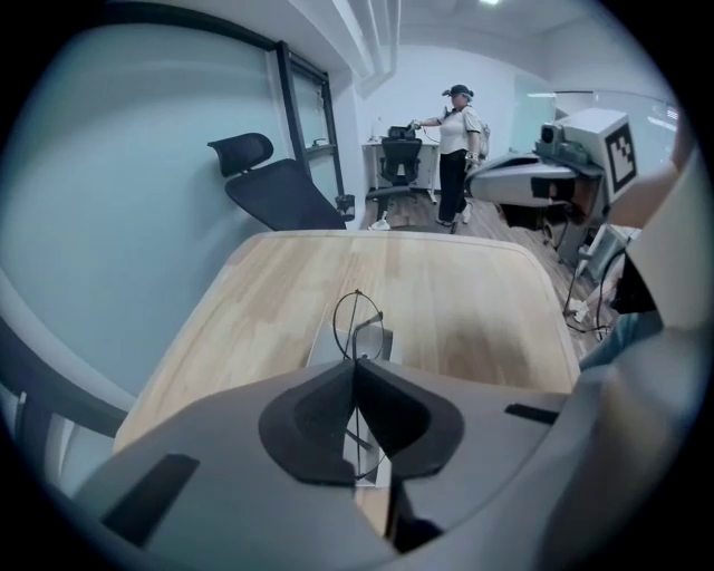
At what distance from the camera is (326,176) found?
1.558 m

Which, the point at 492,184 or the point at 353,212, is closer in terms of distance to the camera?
the point at 492,184

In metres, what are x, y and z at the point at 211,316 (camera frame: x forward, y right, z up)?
(0.253, -0.269, -0.064)

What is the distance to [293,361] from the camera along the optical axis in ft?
0.636

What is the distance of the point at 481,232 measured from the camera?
5.675ft

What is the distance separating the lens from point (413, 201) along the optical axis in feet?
7.667

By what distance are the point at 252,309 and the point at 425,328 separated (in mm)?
275

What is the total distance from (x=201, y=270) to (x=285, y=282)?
0.568 metres

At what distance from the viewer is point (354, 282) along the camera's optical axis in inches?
11.15

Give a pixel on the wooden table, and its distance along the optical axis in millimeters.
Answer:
[470,312], 215 millimeters

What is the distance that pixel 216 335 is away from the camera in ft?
0.737

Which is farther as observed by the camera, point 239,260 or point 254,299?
point 239,260

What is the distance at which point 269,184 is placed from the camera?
572 millimetres

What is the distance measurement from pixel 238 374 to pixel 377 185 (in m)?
2.984

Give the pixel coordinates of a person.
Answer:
(455, 134)

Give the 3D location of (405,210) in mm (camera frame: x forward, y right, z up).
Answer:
(2145, 678, 987)

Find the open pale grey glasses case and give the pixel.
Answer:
(322,348)

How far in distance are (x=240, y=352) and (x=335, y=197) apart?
1970 millimetres

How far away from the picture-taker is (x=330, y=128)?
139.4cm

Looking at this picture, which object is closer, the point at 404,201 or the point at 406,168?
the point at 406,168
